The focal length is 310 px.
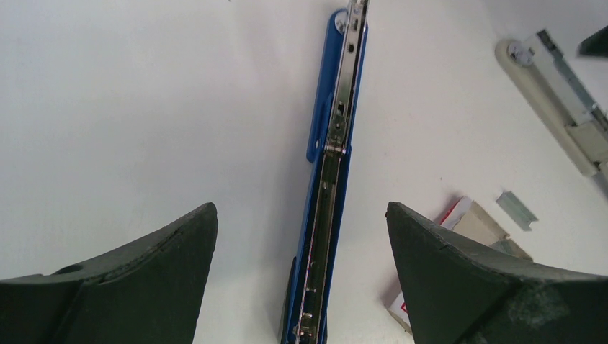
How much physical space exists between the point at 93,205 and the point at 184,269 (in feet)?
0.449

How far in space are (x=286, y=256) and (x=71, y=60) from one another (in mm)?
214

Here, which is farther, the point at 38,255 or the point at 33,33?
the point at 33,33

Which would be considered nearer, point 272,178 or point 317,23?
point 272,178

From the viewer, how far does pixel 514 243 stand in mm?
249

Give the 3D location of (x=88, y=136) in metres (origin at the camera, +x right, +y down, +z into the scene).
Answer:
(-0.150, -0.025, 0.216)

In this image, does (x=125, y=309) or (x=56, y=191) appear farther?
(x=56, y=191)

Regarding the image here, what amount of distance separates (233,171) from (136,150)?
0.069 metres

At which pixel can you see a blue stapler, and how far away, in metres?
(332,180), 0.213 metres

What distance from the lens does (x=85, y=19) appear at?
0.792ft

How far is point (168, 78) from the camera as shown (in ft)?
0.787

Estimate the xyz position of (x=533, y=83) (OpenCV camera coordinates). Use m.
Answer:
(0.223, -0.086, 0.297)

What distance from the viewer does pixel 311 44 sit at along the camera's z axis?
27.4 centimetres

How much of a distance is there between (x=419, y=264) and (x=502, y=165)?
0.219m

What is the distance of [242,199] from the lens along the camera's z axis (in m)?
0.223

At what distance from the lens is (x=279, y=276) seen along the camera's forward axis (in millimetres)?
212

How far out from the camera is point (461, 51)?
30.5 centimetres

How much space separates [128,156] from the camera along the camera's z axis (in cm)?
21.7
